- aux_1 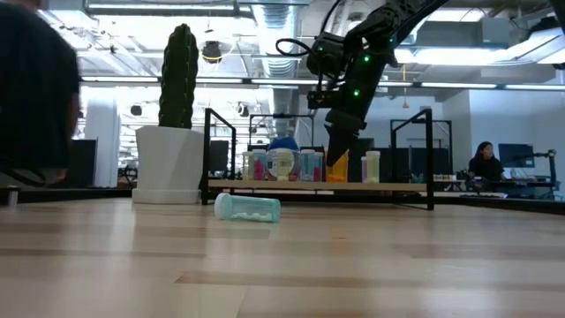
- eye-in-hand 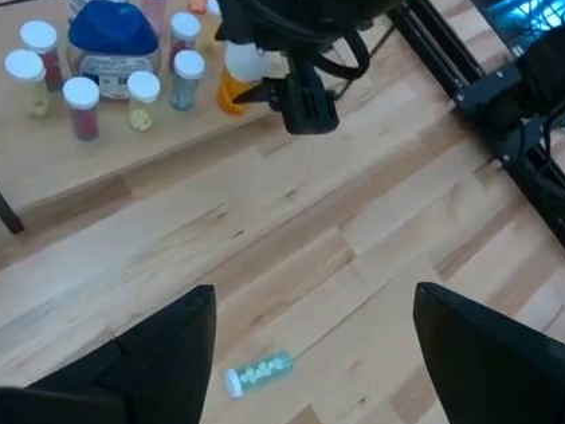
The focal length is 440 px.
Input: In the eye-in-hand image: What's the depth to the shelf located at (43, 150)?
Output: 38.0 cm
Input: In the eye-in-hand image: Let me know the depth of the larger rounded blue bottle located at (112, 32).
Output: 34.7 cm
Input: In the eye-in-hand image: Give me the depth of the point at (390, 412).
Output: 44.8 cm
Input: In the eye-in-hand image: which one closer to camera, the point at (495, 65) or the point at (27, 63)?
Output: the point at (27, 63)
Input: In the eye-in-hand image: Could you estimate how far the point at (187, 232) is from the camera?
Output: 44.5 cm
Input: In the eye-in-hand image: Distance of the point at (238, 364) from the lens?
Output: 41.4 cm
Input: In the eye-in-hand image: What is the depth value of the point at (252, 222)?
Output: 47.5 cm
